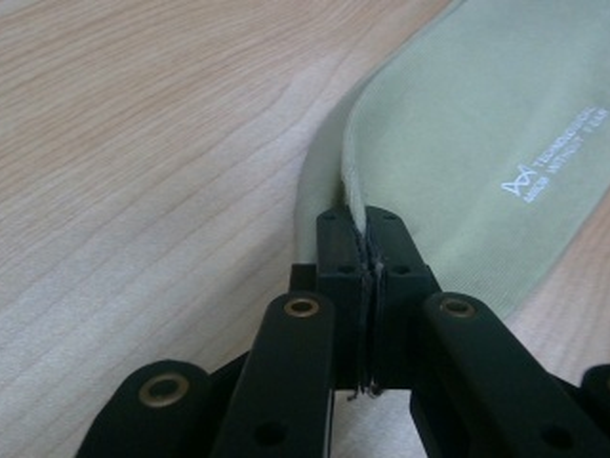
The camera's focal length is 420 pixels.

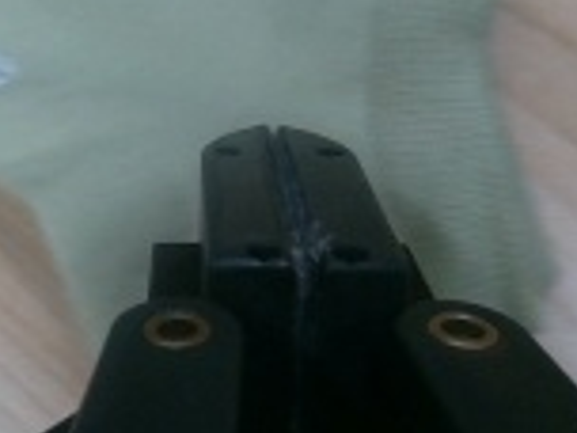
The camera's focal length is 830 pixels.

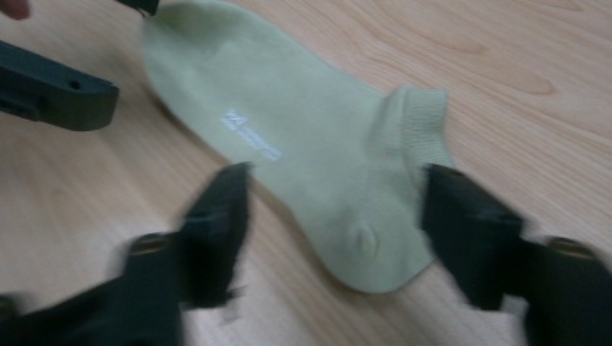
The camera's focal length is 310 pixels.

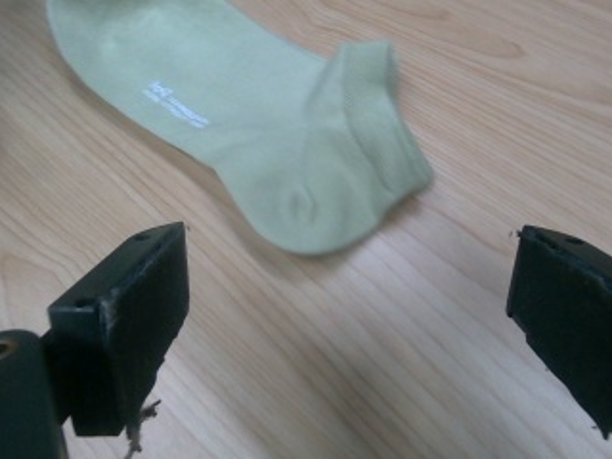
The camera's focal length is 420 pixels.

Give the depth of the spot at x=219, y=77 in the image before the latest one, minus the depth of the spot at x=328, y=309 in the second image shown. 4.0 inches
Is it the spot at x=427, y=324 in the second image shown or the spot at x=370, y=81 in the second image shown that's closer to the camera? The spot at x=427, y=324 in the second image shown
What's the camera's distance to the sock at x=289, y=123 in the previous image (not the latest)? Approx. 6.4 inches
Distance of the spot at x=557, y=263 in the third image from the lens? Approx. 2.4 inches
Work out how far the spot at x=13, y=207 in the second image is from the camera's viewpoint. Approx. 5.4 inches
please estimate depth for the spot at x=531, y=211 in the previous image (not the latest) Approx. 5.6 inches
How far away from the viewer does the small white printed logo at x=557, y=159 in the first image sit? Approx. 5.0 inches
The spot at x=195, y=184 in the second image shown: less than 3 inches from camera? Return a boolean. False
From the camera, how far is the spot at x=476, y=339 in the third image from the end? Approx. 3.0 inches
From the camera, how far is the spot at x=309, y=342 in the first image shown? Approx. 2.5 inches
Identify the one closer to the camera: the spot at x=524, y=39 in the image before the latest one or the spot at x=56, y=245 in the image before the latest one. The spot at x=56, y=245 in the image before the latest one
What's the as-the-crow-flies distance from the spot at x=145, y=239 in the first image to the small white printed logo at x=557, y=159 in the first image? Approx. 4.9 inches
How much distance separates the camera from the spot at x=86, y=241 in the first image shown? Approx. 4.5 inches
